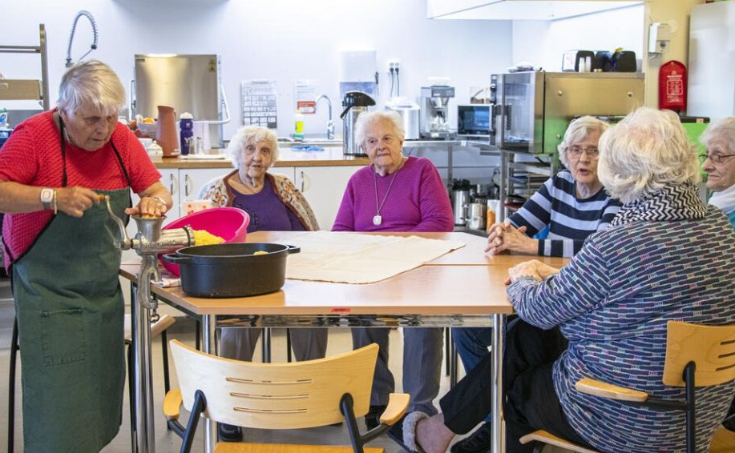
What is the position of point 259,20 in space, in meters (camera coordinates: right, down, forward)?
(-0.95, -1.81, 7.46)

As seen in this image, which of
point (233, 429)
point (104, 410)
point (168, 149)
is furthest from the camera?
point (168, 149)

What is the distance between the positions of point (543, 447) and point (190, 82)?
18.4ft

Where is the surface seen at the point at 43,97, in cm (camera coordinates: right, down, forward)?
(-178, -71, 465)

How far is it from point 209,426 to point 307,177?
2.58 meters

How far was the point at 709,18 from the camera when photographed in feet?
17.6

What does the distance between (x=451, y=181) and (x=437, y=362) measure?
4.56 meters

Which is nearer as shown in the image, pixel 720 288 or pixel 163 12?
pixel 720 288

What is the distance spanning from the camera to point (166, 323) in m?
2.89

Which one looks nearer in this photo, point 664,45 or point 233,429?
point 233,429

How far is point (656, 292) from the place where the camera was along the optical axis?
6.06 ft

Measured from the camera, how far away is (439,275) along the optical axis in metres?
2.47

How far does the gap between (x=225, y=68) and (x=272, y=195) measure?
4259 millimetres

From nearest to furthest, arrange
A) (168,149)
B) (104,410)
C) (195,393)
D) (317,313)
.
(195,393) < (317,313) < (104,410) < (168,149)

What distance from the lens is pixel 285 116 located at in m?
7.61

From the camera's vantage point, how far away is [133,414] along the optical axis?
111 inches

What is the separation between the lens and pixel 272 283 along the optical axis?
219cm

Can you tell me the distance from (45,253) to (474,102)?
5.47 meters

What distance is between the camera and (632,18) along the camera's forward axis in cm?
570

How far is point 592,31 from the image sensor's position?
6236mm

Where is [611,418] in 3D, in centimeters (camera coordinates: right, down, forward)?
(56, 44, 194)

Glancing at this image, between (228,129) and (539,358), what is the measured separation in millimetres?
5525

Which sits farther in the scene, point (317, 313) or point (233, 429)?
point (233, 429)
